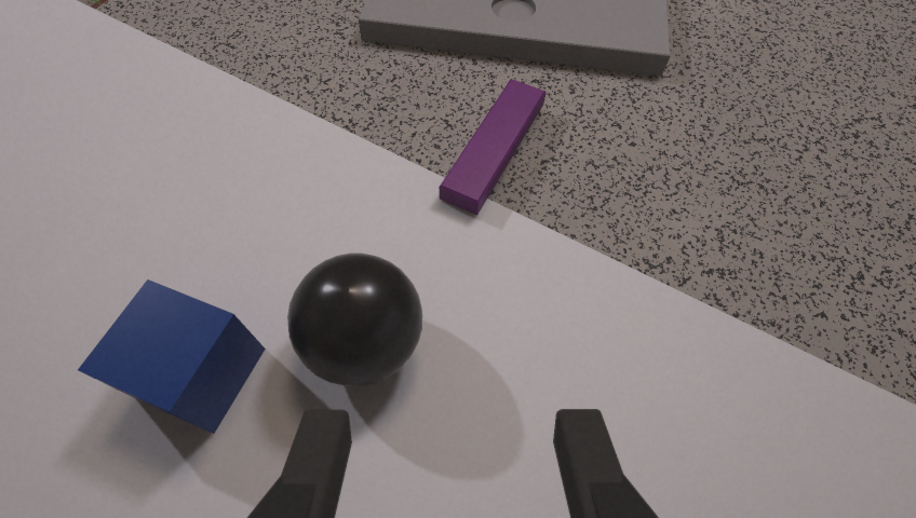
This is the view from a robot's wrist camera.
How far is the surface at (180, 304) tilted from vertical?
90°
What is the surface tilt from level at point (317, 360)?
66°
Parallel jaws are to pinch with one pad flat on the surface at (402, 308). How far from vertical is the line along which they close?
50°
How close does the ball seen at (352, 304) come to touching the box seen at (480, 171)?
4cm
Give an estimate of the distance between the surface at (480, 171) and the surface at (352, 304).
8cm
